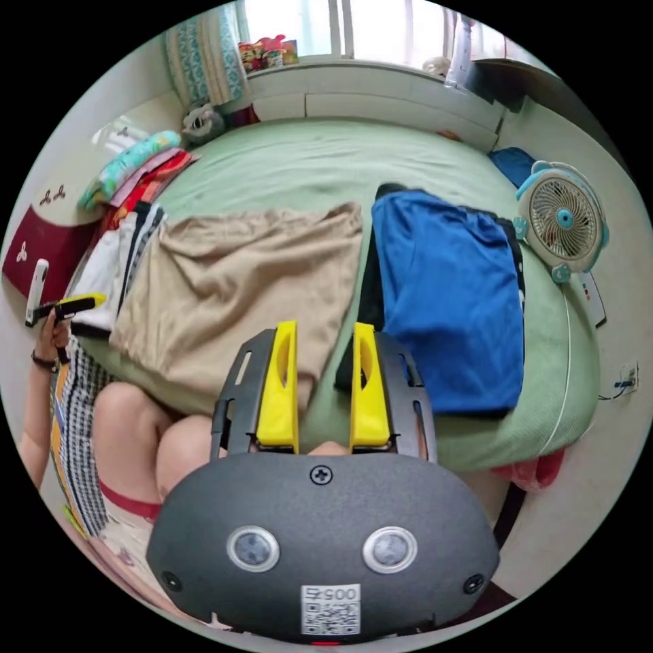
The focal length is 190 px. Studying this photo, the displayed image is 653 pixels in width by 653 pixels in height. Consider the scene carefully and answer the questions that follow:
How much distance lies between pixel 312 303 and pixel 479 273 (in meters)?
0.257

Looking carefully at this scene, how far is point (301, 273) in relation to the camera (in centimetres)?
30.8

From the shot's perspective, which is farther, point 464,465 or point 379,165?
point 379,165

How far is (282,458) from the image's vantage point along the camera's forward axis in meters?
0.047

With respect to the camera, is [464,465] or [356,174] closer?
[464,465]

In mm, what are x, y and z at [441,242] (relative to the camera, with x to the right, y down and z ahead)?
(157, -122, 222)

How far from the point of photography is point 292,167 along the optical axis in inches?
17.94

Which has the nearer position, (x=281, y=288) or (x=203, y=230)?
(x=281, y=288)

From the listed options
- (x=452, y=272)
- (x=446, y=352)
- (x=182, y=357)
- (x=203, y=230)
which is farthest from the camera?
(x=203, y=230)

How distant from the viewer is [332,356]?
25.8cm

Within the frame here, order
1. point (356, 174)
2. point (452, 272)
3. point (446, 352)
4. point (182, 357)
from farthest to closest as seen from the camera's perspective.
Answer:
point (356, 174) → point (182, 357) → point (452, 272) → point (446, 352)

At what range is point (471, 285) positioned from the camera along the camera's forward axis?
8.29 inches

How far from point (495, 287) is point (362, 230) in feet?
0.830

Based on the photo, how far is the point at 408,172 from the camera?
0.437 meters

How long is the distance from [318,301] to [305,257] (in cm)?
8.5

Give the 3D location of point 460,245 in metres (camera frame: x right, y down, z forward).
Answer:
(0.196, -0.124, 0.227)

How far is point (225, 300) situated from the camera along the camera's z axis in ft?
0.952

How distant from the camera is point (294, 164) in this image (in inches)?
18.37

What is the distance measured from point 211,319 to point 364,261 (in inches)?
10.69

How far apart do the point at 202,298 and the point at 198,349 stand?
99mm

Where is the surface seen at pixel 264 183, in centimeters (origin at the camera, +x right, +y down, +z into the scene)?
(-18.2, -40.8, 42.3)

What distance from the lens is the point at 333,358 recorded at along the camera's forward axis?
10.12 inches

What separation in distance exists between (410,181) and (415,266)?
0.412 metres
